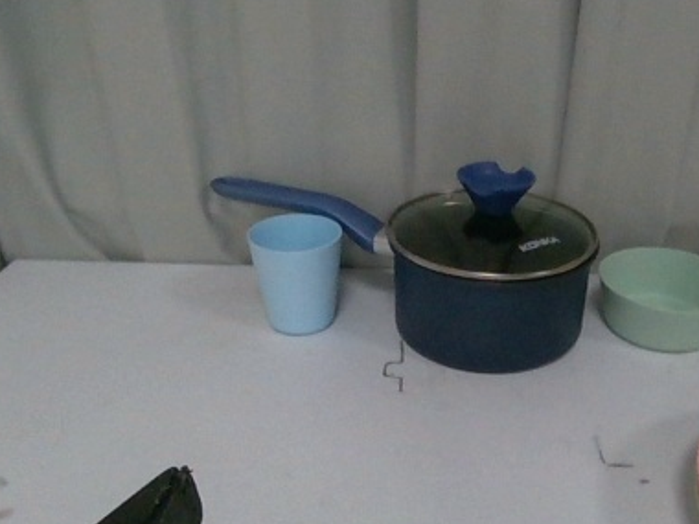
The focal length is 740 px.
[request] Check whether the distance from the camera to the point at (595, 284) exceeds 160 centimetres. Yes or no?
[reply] No
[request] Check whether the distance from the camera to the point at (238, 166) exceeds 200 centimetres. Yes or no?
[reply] No
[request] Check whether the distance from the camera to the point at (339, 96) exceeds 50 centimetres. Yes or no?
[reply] Yes
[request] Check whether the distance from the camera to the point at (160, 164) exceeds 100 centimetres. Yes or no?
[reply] No
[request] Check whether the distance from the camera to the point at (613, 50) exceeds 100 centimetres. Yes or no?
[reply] No
